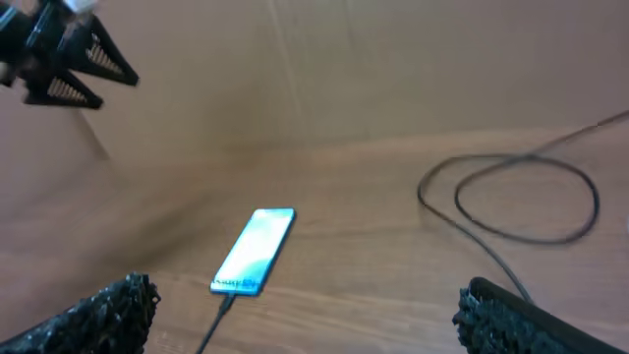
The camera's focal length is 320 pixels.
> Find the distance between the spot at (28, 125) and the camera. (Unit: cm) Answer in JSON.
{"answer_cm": 86.0}
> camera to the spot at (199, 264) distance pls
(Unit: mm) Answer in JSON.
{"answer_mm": 468}
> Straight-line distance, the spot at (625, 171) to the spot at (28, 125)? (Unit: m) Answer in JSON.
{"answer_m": 1.263}
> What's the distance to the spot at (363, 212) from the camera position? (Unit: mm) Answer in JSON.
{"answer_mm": 467}
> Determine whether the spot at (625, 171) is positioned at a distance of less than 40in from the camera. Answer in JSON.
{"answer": true}
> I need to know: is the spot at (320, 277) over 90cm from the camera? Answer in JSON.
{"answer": false}
